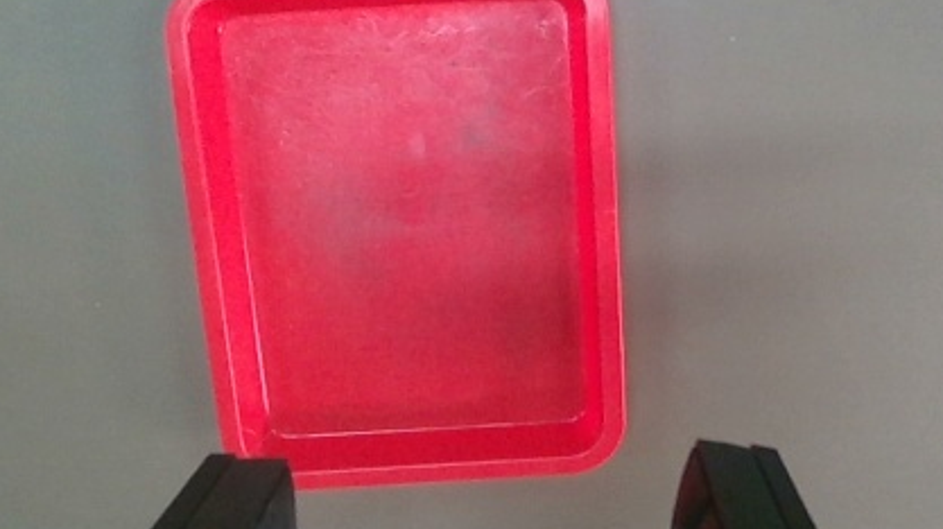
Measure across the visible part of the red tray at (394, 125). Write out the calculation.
Real span ≈ 26.4 cm
Edges: (192, 235), (615, 211)
Span in the image = √((615 - 192)² + (235 - 211)²) = 424 px
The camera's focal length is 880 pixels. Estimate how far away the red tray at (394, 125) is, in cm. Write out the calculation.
Depth = focal length · real span / span in the image = 880 · 26.4 / 424 = 54.8 cm
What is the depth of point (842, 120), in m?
0.567
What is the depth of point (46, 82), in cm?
55.2
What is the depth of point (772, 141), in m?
0.568
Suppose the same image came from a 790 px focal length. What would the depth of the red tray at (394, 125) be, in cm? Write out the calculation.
Depth = focal length · real span / span in the image = 790 · 26.4 / 424 = 49.2 cm
